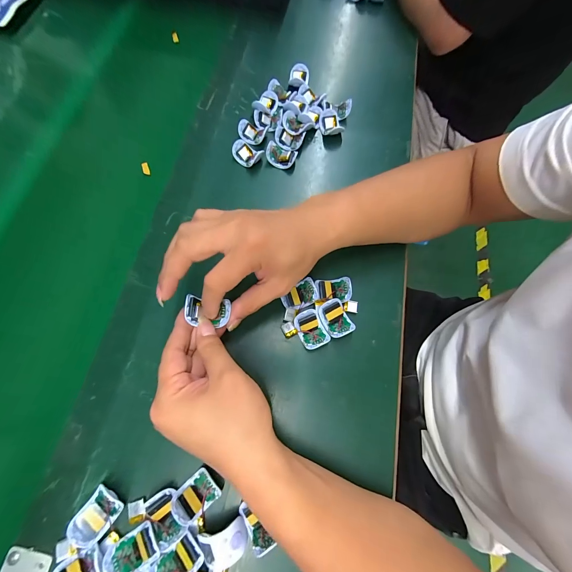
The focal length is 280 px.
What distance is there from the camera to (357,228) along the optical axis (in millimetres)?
286

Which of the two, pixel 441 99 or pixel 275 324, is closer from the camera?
pixel 275 324

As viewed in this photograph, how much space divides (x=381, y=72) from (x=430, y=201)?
0.324 metres

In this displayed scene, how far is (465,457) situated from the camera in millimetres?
310

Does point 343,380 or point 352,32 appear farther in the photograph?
point 352,32

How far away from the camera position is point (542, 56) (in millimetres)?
574

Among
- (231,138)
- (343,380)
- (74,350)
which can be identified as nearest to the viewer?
(343,380)

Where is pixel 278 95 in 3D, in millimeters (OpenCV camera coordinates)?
(-11, -302, 441)

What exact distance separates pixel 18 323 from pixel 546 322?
81.8 centimetres

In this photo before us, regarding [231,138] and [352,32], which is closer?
[231,138]

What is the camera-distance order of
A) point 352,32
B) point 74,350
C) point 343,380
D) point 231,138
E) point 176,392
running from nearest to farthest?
point 176,392, point 343,380, point 231,138, point 352,32, point 74,350

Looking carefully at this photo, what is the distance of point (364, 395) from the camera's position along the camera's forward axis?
311 millimetres

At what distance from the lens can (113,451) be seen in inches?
10.82

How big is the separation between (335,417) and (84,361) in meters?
0.550

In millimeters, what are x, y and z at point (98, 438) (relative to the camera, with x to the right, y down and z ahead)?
(-187, 152, 278)

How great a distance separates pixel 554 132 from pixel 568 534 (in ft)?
1.010

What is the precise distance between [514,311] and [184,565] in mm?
373

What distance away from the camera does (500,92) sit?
25.71 inches

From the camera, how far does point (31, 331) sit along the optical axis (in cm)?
56.1

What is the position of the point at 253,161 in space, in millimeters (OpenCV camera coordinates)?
(-45, -173, 388)

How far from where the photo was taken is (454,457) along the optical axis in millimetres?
328

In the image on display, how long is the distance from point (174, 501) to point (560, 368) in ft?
1.119

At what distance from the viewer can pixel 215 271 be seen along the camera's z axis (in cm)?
23.2
